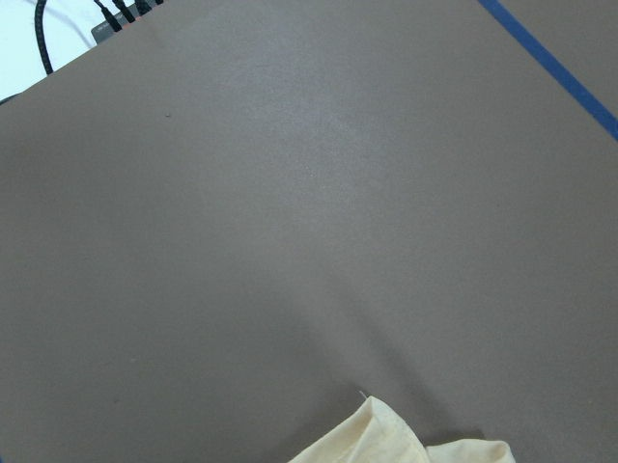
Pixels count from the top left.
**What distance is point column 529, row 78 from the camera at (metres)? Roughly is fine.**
~0.28 m

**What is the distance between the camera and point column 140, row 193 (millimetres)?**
~276 mm

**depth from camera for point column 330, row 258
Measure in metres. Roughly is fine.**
~0.26 m

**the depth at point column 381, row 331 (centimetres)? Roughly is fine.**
~24 cm

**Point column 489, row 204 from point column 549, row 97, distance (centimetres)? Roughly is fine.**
~8 cm

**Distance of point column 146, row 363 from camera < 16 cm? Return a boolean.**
False

